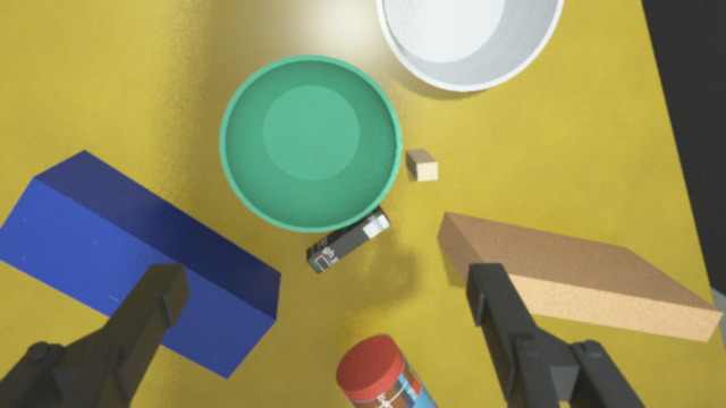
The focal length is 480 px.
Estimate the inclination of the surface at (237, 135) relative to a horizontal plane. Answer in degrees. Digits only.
69
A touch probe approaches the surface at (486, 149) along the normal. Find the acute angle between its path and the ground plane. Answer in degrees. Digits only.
90
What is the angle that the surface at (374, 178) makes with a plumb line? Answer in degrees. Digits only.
19
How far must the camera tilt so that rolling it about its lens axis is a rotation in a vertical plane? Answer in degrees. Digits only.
69
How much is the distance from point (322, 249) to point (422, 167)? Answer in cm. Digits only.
12
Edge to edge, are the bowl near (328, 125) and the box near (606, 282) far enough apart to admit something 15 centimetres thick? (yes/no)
No.
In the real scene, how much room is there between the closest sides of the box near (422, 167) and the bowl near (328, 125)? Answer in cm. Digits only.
2
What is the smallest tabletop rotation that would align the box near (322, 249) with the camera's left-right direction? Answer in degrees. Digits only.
35
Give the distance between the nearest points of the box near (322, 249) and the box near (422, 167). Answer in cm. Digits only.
4
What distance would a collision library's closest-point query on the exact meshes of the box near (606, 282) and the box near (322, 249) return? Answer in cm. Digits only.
5
